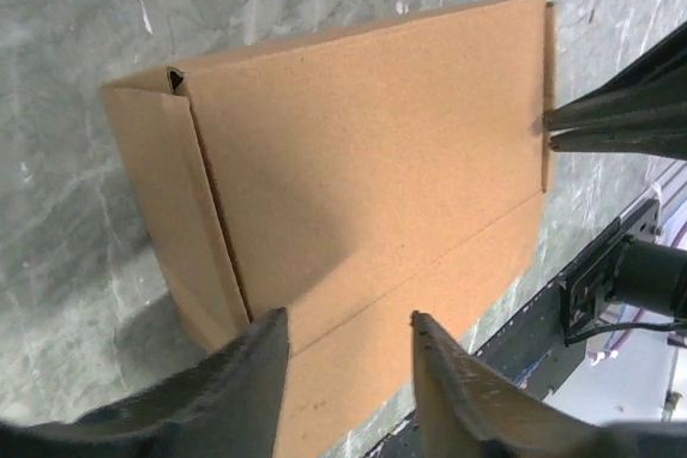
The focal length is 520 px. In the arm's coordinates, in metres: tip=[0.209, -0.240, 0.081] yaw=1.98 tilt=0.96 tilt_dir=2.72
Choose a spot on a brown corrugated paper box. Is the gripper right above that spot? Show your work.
Brown corrugated paper box: at (335, 151)
Going straight down, the gripper lands at: (300, 300)
Offset right in the picture ~ 0.014 m
Offset up in the picture ~ 0.045 m
Picture right, in the arm's axes = (cos(yaw), sin(yaw)) = (cos(1.98), sin(1.98)) = (-0.398, 0.917)
Picture up, in the arm's axes = (-sin(yaw), cos(yaw)) = (-0.917, -0.398)
Move = offset right * picture right + offset up * picture up = 0.014 * (-0.398, 0.917) + 0.045 * (-0.917, -0.398) = (-0.047, -0.005) m
Goal = tip + move = (0.209, -0.240) + (-0.047, -0.005) = (0.162, -0.245) m
Length of the move = sqrt((-0.047)**2 + (-0.005)**2) = 0.047 m
Lined up (within 0.02 m)? 0.047 >= 0.02, so no
